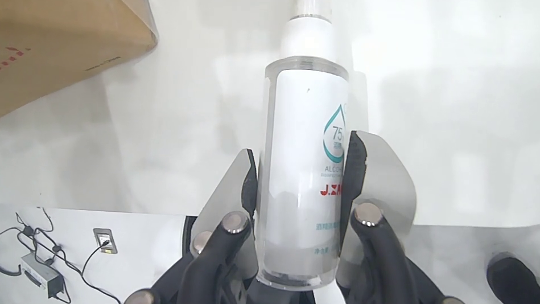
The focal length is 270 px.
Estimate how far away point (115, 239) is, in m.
1.17
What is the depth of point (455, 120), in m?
0.13
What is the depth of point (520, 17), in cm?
11.0
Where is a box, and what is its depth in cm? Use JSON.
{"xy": [49, 6], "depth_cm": 11.0}
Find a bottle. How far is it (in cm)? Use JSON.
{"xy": [303, 160], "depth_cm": 10.7}
